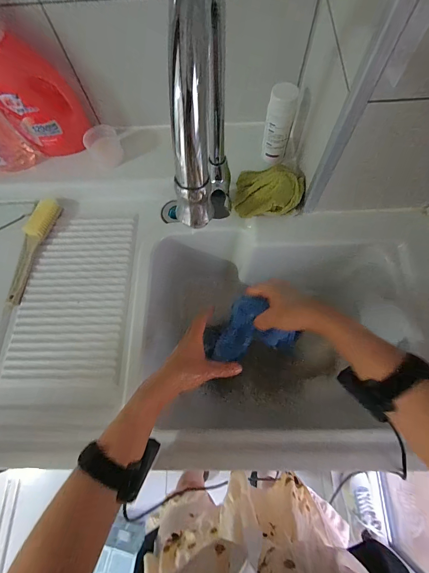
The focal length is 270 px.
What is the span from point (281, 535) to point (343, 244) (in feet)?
1.537

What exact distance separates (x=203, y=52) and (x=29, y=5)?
0.458 meters

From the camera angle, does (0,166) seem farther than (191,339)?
Yes

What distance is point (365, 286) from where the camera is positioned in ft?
1.709

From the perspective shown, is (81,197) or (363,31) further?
(81,197)

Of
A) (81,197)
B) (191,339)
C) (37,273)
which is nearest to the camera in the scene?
(191,339)

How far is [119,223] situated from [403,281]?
1.909ft

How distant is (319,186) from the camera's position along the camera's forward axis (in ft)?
1.440

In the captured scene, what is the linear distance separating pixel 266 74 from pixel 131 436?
1.960 ft

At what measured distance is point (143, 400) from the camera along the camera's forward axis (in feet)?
1.045

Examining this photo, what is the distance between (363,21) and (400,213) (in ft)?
0.993

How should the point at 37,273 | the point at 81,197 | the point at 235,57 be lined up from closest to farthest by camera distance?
the point at 235,57 → the point at 37,273 → the point at 81,197

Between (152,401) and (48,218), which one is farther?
(48,218)

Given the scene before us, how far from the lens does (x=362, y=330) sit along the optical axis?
335 millimetres

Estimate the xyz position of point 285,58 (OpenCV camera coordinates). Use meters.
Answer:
(0.120, -0.385, 0.463)

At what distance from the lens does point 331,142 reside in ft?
1.214

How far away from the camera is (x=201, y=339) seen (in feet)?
1.283

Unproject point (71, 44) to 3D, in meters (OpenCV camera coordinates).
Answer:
(-0.238, -0.403, 0.456)

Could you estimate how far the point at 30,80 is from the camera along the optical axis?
18.05 inches

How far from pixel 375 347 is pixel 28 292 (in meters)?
0.573

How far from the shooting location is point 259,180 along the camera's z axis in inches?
18.83

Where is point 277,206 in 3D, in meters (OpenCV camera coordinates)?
(0.112, -0.140, 0.482)

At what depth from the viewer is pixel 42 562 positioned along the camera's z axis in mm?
236
